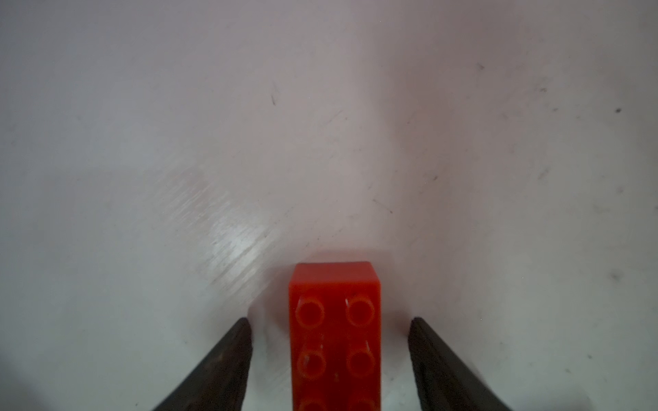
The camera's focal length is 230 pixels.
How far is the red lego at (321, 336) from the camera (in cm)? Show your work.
True size ≈ 3.0 cm
Opposite edges: (290, 337), (380, 336)
Apparent size = √((380 − 290)² + (337 − 336)²) = 90 px
Depth = focal length × true size ÷ apparent size = 230 × 3.0 ÷ 90 = 7.7 cm
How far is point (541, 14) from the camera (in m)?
0.089
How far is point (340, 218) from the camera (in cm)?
9.4
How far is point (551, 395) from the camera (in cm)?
10.2
